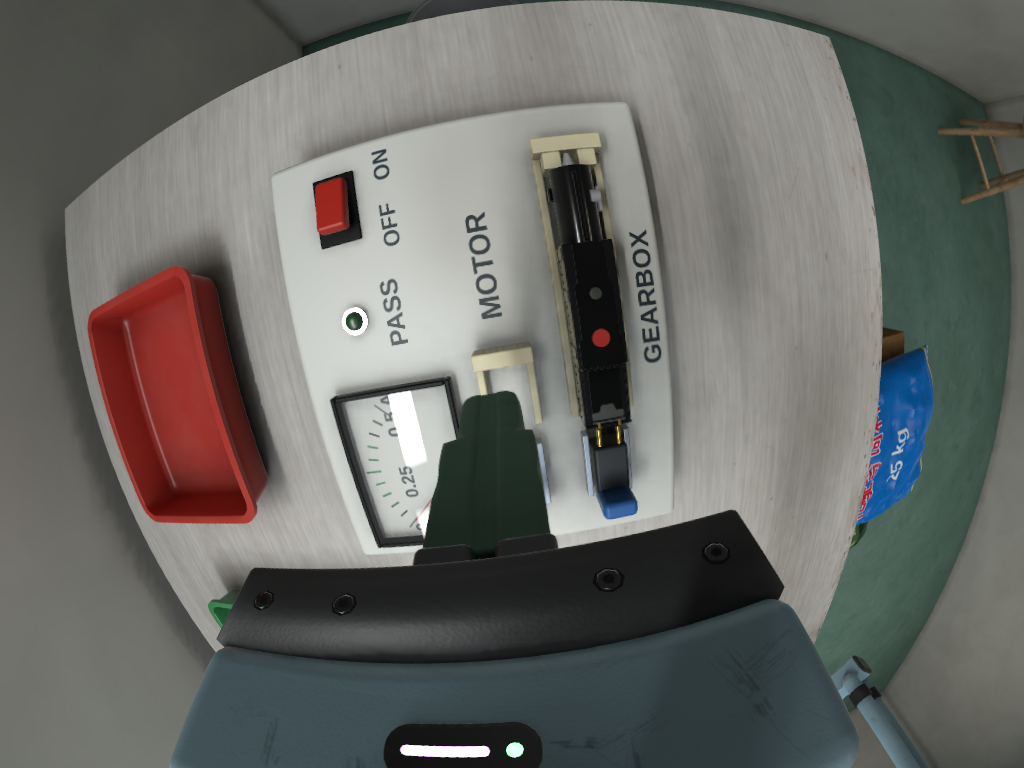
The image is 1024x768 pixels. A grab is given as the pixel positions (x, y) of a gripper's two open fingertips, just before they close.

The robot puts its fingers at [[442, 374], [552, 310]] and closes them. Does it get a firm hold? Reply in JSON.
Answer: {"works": false, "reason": "blocked"}

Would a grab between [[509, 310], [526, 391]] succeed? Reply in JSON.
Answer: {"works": true}

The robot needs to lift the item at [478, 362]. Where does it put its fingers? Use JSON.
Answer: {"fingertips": [[498, 323], [508, 383]]}

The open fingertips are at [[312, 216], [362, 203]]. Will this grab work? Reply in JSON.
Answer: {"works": true}

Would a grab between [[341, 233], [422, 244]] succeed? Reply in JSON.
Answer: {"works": false, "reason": "finger_hits_object"}

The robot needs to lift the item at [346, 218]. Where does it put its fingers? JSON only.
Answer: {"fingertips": [[304, 217], [370, 198]]}

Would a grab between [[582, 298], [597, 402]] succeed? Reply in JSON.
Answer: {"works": false, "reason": "too_narrow"}

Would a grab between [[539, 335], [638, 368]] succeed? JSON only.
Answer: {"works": true}

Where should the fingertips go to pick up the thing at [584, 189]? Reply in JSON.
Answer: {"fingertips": [[530, 286], [630, 272]]}

